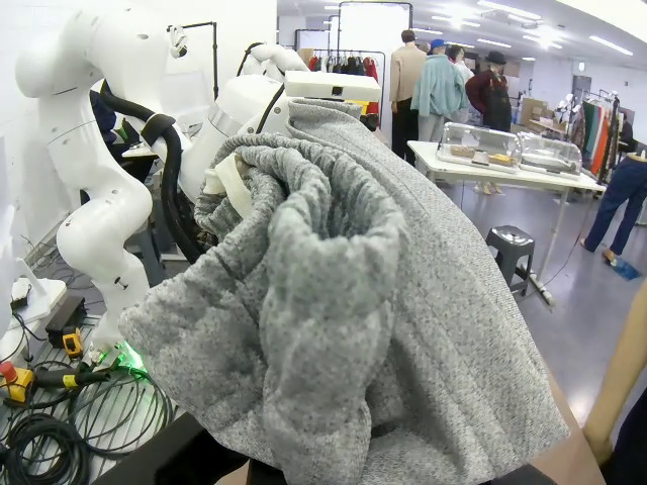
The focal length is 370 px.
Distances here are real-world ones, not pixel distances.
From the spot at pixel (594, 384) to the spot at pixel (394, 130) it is 11.3 ft.
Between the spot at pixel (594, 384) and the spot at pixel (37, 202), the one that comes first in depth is the spot at pixel (594, 384).
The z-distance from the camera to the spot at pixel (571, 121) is 14.3 ft.
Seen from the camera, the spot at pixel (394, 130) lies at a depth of 13.5 ft.
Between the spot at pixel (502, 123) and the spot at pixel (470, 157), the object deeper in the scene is the spot at pixel (502, 123).
